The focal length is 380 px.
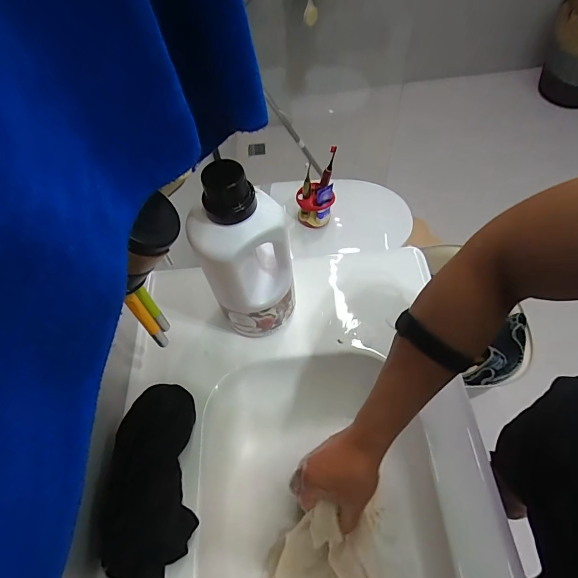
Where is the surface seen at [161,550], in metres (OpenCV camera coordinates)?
(-0.151, 0.310, 0.454)

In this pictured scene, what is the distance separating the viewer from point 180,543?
46.3 cm

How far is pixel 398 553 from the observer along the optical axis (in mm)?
524

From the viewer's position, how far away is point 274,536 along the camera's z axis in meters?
0.56

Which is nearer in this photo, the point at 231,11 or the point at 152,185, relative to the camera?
the point at 152,185

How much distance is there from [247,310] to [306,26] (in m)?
1.99

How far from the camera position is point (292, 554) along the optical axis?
0.53 m

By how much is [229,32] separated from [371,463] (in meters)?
0.44

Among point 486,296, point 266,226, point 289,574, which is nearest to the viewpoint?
point 486,296

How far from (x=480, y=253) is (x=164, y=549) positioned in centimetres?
48.8

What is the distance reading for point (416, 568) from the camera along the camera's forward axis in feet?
1.70

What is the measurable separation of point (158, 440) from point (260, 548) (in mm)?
219

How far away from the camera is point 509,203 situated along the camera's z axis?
2.39 metres

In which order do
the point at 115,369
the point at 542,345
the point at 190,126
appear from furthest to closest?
the point at 542,345
the point at 115,369
the point at 190,126

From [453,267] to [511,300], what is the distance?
0.214 feet

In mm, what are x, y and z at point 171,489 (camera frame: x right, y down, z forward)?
(-150, 256, 490)

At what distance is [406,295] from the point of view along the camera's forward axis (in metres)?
0.65

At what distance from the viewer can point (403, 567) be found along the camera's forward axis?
1.699 feet

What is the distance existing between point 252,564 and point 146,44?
24.16 inches

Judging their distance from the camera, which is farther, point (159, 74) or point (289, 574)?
point (289, 574)

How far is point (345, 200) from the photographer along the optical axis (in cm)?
139.6

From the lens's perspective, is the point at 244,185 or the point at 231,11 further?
the point at 244,185

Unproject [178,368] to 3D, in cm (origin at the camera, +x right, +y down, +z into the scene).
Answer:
(-16.9, 12.1, 58.5)
